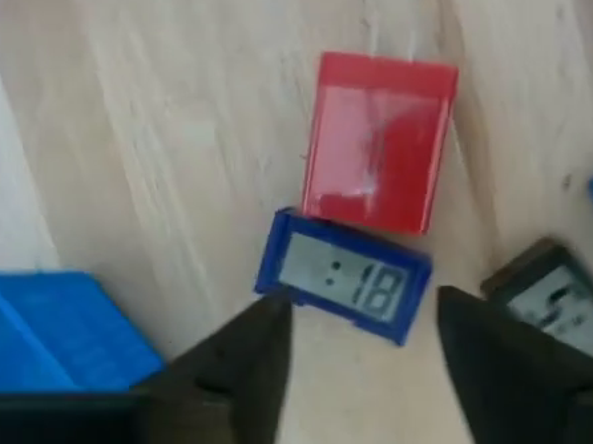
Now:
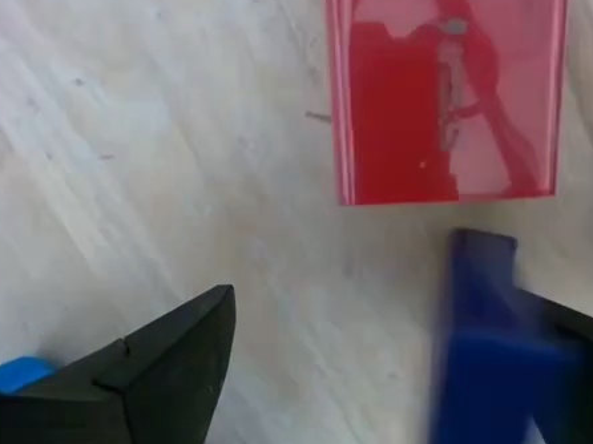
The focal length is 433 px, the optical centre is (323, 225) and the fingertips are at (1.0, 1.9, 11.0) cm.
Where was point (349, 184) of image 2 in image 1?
[306, 200]
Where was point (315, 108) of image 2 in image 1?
[305, 151]
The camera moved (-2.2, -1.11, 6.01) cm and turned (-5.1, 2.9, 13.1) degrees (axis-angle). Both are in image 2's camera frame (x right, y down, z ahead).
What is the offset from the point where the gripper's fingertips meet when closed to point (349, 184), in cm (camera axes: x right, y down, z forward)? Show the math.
In image 1: (306, 200)
Lens distortion: small
With the camera's turn undone = (306, 200) rotated by (5.1, -2.9, -13.1) degrees = (274, 168)
Shift in x = 274 - 349 = -75 px
Pixels from centre = 274 - 323 = -49 px
Depth = (focal length × move right - pixels from centre × move ahead) / shift = (433 × (-2.2) - (-49) × 6.01) / (-75) = (-952.6 - (-294.49)) / (-75) = -658.11 / (-75) = 8.8 cm
Right of the camera = (x - centre x) × depth / focal length = (349 - 323) × 8.8 / 433 = 0.5 cm
Down from the camera = (y - centre y) × depth / focal length = (184 - 225) × 8.8 / 433 = -0.8 cm
Offset = (right, down, depth) - fingertips = (0.5, -0.8, 8.8) - (1.0, 1.9, 11.0) = (-0.5, -2.7, -2.2) cm
Is that point where the fingertips would close? no
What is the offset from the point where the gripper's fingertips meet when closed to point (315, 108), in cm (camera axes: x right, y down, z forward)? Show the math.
In image 1: (305, 151)
Lens distortion: small
With the camera's turn undone = (305, 151) rotated by (5.1, -2.9, -13.1) degrees = (261, 119)
Shift in x = 261 - 315 = -54 px
Pixels from centre = 261 - 323 = -62 px
Depth = (focal length × move right - pixels from centre × move ahead) / shift = (433 × (-2.2) - (-62) × 6.01) / (-54) = (-952.6 - (-372.62)) / (-54) = -579.98 / (-54) = 10.7 cm
Right of the camera = (x - centre x) × depth / focal length = (315 - 323) × 10.7 / 433 = -0.2 cm
Down from the camera = (y - centre y) × depth / focal length = (108 - 225) × 10.7 / 433 = -2.9 cm
Offset = (right, down, depth) - fingertips = (-0.2, -2.9, 10.7) - (1.0, 1.9, 11.0) = (-1.2, -4.8, -0.3) cm
Is that point where the fingertips would close? no
